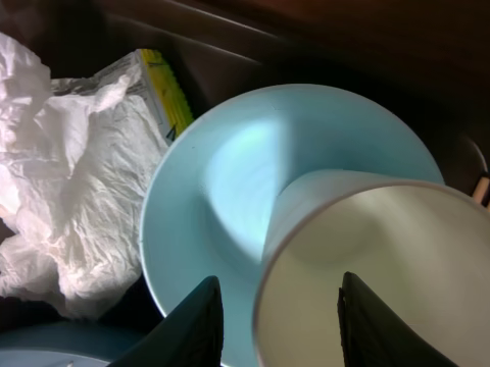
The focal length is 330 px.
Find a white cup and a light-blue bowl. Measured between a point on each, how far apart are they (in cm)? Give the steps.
White cup: pixel (398, 230), depth ≈ 14.7 cm
Light-blue bowl: pixel (197, 230), depth ≈ 15.4 cm
Difference across the image ≈ 9.1 cm
Depth difference = 15.4 − 14.7 = 0.7 cm
Straight-line distance = √(difference across the image² + depth difference²) = √(9.1² + 0.7²) = 9.1 cm
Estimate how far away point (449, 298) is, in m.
0.116
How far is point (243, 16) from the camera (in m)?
0.159
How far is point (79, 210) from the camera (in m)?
0.127
